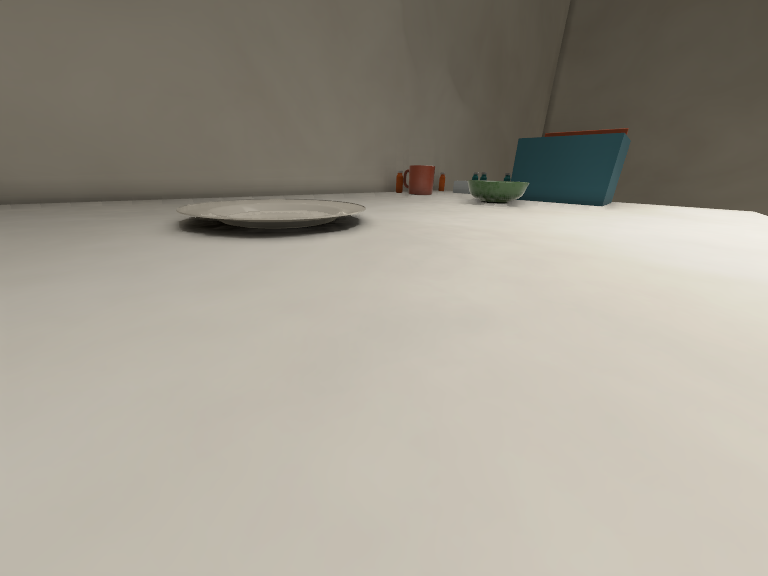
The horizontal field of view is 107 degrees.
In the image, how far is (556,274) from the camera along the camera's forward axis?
21.0 centimetres

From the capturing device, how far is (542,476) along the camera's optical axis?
0.067 m

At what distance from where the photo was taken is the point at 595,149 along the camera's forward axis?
76.1 cm

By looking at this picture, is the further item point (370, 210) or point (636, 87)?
point (636, 87)

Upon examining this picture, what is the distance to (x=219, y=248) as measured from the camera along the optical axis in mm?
250

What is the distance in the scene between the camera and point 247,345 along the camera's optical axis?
11.3cm

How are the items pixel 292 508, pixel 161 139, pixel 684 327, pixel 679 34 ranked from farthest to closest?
1. pixel 679 34
2. pixel 161 139
3. pixel 684 327
4. pixel 292 508

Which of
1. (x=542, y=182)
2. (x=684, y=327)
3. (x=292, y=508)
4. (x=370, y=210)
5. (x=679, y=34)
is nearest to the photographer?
(x=292, y=508)

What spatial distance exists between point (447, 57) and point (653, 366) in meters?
1.437

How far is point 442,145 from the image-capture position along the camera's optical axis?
4.242ft

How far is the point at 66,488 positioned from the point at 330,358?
6.9 centimetres

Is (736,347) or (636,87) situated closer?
(736,347)

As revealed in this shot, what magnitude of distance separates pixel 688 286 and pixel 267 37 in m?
0.906

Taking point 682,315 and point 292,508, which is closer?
point 292,508

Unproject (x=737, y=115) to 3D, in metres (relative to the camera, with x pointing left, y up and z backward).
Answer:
(-1.944, 0.949, -1.558)

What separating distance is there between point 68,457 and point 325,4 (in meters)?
1.048

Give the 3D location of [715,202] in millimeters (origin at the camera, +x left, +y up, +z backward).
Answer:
(-1976, 510, -1689)

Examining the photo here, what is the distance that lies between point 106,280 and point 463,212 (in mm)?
522

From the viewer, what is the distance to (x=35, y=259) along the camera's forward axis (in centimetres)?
20.6

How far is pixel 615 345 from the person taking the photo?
121 mm

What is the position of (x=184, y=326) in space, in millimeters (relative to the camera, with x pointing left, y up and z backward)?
(88, -17, -125)

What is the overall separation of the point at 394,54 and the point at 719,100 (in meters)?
1.963

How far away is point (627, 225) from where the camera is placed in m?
0.456
